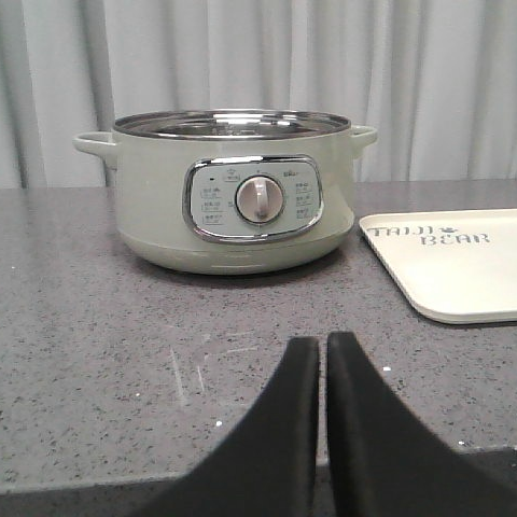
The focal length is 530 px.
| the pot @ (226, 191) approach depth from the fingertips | 32.3 cm |
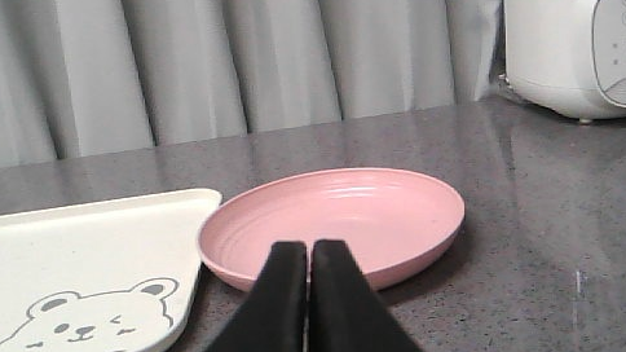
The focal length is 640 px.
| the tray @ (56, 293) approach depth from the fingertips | 29.4 cm |
